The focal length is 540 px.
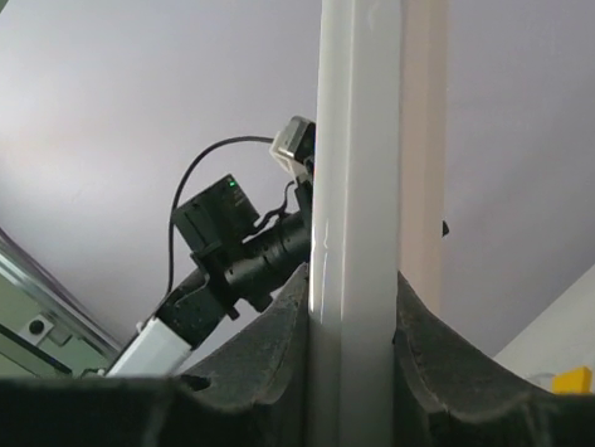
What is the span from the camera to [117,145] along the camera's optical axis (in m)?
0.91

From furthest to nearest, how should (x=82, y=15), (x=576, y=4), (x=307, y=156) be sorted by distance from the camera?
(x=82, y=15) → (x=576, y=4) → (x=307, y=156)

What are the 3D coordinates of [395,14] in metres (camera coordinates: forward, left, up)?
(0.108, -0.020, 0.043)

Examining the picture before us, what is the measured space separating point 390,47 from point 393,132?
0.02 metres

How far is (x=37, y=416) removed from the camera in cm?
3.5

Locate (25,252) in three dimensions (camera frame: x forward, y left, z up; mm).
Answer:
(997, 468, -50)

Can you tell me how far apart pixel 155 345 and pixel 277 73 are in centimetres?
45.1

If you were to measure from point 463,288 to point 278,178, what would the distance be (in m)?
0.35

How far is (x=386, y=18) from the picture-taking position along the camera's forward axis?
0.355ft

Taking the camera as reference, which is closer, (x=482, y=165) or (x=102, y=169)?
(x=482, y=165)

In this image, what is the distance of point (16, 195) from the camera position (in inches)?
38.20

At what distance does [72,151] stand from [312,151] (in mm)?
559

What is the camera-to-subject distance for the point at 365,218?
0.10 metres

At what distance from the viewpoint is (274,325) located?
3.94 inches

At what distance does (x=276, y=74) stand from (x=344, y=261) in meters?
0.77

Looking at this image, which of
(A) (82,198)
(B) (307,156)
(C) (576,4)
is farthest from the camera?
(A) (82,198)

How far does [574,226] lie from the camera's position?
0.81m

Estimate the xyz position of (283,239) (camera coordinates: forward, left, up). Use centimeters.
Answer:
(50.9, 1.1, -1.5)

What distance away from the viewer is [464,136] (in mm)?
809

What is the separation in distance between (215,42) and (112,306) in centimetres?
49.1

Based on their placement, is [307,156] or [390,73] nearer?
[390,73]

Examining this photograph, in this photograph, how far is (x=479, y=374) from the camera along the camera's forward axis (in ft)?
0.25

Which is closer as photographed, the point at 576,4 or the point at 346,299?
the point at 346,299
